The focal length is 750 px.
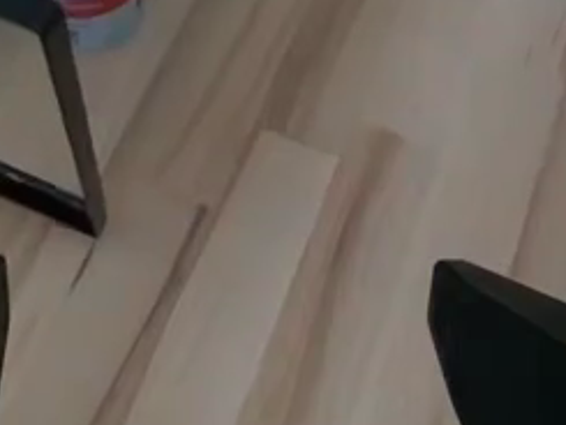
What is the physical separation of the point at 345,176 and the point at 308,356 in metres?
0.090

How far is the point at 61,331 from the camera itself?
12.97 inches

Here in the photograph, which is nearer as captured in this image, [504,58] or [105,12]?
[105,12]

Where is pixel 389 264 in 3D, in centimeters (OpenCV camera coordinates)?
(4.8, 2.4, 36.5)

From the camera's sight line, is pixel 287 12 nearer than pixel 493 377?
No

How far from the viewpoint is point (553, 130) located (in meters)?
0.402

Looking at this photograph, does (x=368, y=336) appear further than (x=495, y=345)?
Yes

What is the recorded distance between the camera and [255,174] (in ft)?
1.210

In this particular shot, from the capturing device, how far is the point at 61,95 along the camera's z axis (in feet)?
0.705

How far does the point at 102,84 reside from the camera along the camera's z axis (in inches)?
12.76

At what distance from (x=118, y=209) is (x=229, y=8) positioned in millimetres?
128

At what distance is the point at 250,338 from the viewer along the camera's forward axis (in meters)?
0.342

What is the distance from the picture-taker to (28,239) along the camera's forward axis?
0.340 m

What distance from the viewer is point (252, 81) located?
386 millimetres

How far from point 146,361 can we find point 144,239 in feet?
0.186

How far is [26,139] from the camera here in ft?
1.015

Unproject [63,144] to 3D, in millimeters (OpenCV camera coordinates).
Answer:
(-95, -29, 311)

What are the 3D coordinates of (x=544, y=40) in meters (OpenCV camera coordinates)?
(0.138, -0.093, 0.421)

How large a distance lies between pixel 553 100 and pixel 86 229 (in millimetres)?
248

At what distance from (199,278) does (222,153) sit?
2.53 inches

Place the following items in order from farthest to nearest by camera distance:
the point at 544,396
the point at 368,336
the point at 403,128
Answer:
1. the point at 403,128
2. the point at 368,336
3. the point at 544,396

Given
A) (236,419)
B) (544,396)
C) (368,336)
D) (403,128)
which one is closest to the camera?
(544,396)

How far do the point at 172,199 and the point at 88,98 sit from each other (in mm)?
66
